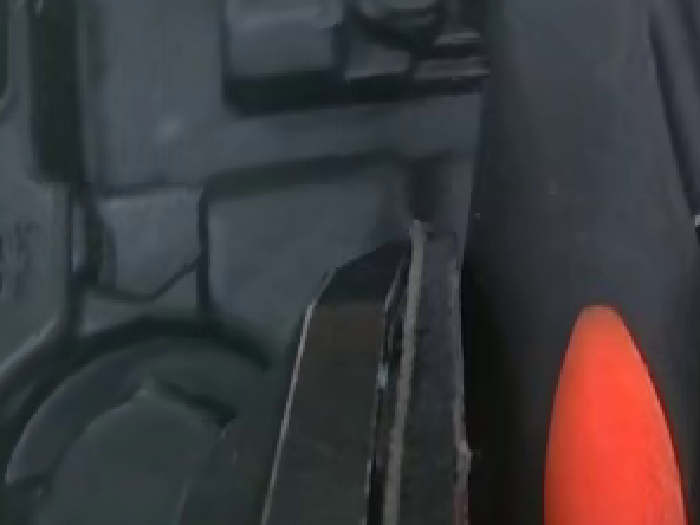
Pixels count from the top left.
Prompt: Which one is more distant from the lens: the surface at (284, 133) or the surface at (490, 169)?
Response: The surface at (284, 133).

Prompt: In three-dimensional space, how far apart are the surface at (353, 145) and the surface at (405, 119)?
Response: Approx. 1.1 centimetres.

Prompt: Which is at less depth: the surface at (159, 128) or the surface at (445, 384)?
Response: The surface at (445, 384).

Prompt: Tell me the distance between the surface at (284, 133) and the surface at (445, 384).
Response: Approx. 10.8 centimetres.

